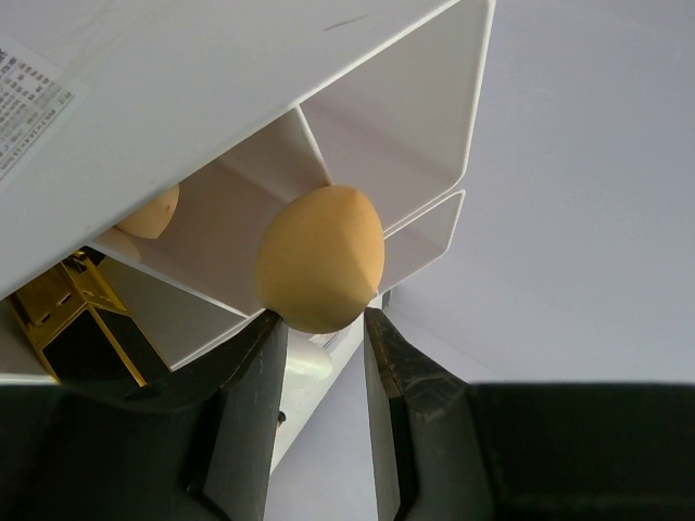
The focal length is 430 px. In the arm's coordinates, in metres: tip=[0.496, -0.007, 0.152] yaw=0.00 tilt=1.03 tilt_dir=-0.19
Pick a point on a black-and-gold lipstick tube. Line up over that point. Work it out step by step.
Black-and-gold lipstick tube: at (65, 326)
Going straight down, the gripper lands at: (170, 223)
Gap right in the image ≈ -0.052 m
Gap up in the image ≈ 0.009 m, ignoring height (the point only appears below the landing spot because of the viewpoint)
Image right, in the arm's axes = (cos(yaw), sin(yaw)) = (cos(0.00), sin(0.00)) = (1.000, 0.000)
Image up, in the arm's axes = (-sin(yaw), cos(yaw)) = (0.000, 1.000)
Move = gap right × image right + gap up × image up = -0.052 × (1.000, 0.000) + 0.009 × (0.000, 1.000) = (-0.052, 0.009) m
Target = tip + move = (0.496, -0.007) + (-0.052, 0.009) = (0.444, 0.002) m
Length of the move = √((-0.052)² + 0.009²) = 0.053 m
Already lined up (within 0.02 m)? 0.053 ≥ 0.02, so no
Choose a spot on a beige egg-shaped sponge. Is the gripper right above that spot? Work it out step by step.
Beige egg-shaped sponge: at (320, 258)
Going straight down, the gripper lands at: (170, 223)
Gap right in the image ≈ 0.000 m
Gap up in the image ≈ 0.037 m, ignoring height (the point only appears below the landing spot because of the viewpoint)
Image right, in the arm's axes = (cos(yaw), sin(yaw)) = (cos(0.00), sin(0.00)) = (1.000, 0.000)
Image up, in the arm's axes = (-sin(yaw), cos(yaw)) = (0.000, 1.000)
Move = gap right × image right + gap up × image up = 0.000 × (1.000, 0.000) + 0.037 × (0.000, 1.000) = (0.000, 0.037) m
Target = tip + move = (0.496, -0.007) + (0.000, 0.037) = (0.496, 0.030) m
Length of the move = √(0.000² + 0.037²) = 0.037 m
Lined up (within 0.02 m)? 0.037 ≥ 0.02, so no
